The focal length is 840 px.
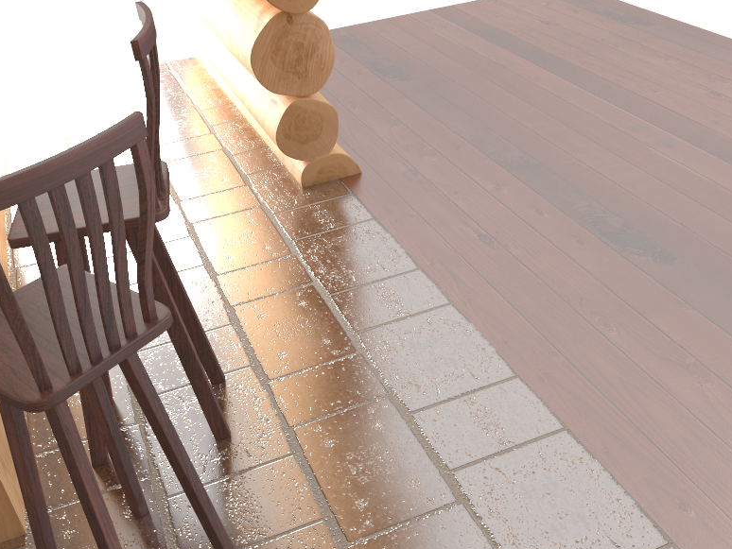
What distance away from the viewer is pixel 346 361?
3057 mm

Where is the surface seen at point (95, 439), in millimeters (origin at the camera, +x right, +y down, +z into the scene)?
(-857, 526, 2674)

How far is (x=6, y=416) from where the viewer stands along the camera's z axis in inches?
77.5

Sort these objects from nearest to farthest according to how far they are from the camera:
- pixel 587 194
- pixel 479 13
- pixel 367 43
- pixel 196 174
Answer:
1. pixel 587 194
2. pixel 196 174
3. pixel 367 43
4. pixel 479 13

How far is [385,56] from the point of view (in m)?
6.03

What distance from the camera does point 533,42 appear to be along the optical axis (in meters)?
5.97

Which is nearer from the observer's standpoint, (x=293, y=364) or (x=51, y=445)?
(x=51, y=445)

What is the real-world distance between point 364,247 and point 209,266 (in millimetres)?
692

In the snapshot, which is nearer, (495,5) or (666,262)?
(666,262)

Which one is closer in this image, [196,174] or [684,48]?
[196,174]

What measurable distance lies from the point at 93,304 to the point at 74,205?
0.57 metres

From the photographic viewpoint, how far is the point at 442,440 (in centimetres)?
266

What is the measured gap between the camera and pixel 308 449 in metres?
2.68

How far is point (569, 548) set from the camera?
88.5 inches

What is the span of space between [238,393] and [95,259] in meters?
1.41

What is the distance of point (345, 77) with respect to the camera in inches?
225

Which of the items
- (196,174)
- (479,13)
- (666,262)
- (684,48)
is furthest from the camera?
(479,13)

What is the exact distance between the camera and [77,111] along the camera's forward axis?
5647mm

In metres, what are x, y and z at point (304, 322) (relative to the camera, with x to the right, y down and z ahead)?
(-0.24, 0.19, 3.29)

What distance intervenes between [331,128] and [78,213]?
207 centimetres

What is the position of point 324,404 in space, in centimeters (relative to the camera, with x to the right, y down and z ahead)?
(-14, 45, 286)

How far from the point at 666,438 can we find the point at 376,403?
37.0 inches

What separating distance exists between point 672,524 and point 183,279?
2250 millimetres
